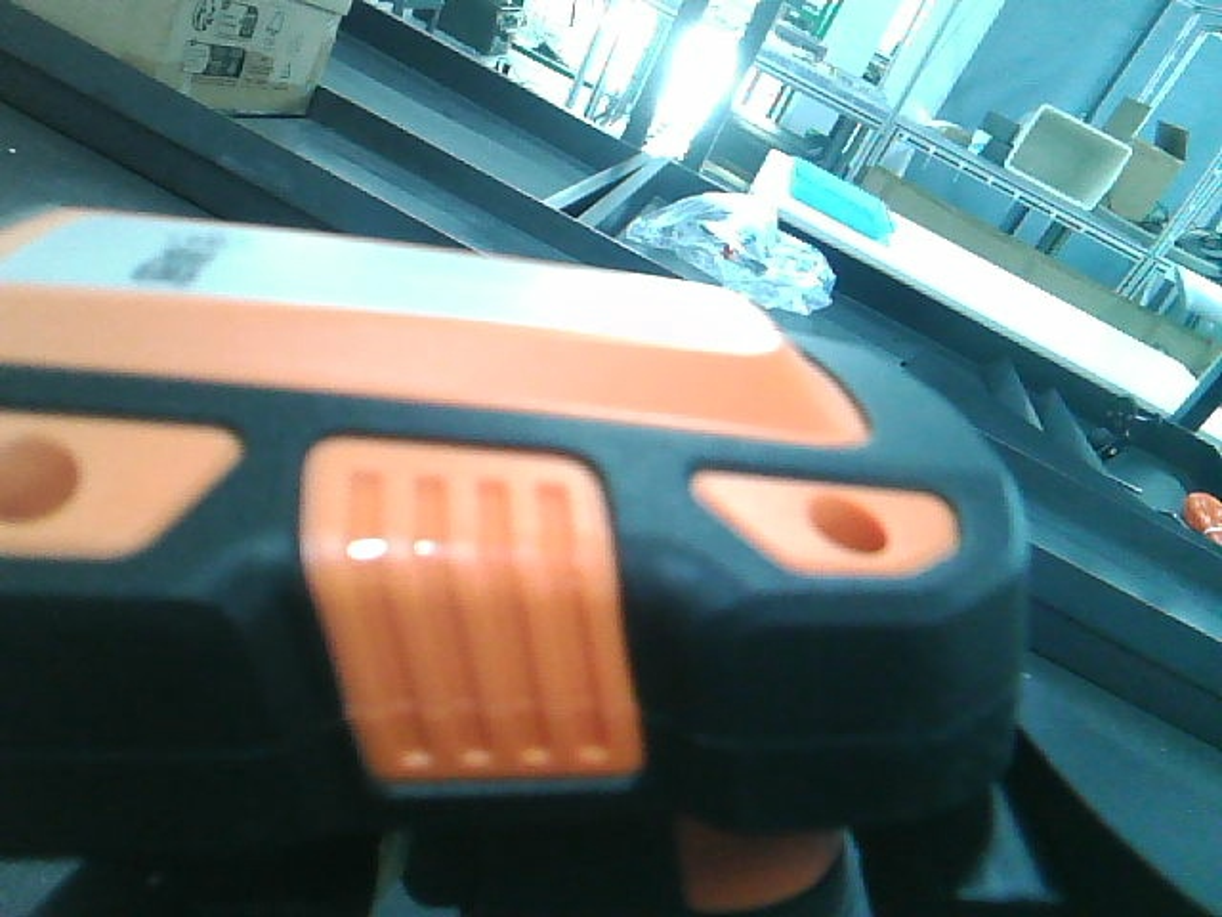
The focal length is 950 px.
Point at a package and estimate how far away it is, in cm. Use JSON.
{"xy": [728, 234], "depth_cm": 144.6}
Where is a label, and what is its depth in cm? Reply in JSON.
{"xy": [121, 253], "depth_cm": 8.2}
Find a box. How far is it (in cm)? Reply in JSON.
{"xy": [239, 56], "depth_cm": 83.0}
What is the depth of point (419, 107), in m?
1.50
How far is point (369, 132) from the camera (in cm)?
100.3
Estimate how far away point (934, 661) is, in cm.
6.0
